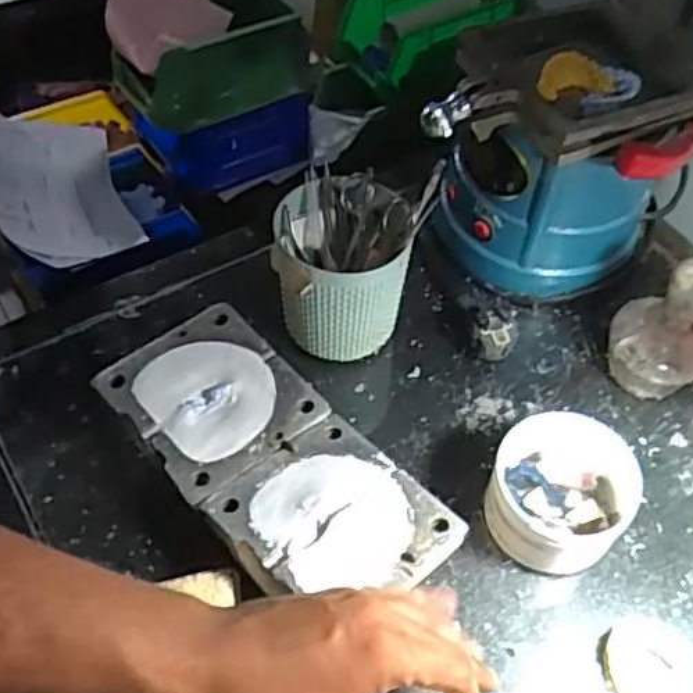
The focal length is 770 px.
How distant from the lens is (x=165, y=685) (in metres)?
0.336

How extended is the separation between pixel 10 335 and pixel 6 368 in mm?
37

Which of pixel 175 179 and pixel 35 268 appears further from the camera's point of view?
pixel 175 179

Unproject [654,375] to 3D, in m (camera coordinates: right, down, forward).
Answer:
(0.229, 0.022, 0.567)

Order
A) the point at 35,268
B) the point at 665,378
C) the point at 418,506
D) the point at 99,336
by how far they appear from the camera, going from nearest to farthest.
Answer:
the point at 418,506
the point at 665,378
the point at 99,336
the point at 35,268

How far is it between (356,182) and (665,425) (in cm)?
29.9

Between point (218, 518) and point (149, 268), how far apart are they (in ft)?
0.859

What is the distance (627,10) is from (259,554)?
0.491m

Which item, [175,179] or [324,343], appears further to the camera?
[175,179]

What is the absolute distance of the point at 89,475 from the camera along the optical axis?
54.8cm

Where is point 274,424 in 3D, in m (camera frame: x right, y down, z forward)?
(-0.049, 0.053, 0.527)

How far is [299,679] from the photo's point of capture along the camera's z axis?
0.340m

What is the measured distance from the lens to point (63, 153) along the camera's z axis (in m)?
0.724

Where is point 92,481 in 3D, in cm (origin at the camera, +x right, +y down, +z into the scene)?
(-17.8, 9.5, 54.4)

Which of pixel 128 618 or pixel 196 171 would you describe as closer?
pixel 128 618

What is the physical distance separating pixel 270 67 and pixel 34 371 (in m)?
0.397

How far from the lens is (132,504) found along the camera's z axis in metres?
0.532

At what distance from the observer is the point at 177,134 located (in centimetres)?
79.3

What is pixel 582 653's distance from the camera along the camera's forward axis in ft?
1.573

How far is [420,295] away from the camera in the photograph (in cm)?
65.9

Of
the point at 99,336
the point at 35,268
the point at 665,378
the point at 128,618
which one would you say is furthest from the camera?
the point at 35,268

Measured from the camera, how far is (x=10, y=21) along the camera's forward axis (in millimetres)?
1008

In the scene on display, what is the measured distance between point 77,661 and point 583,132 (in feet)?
1.433
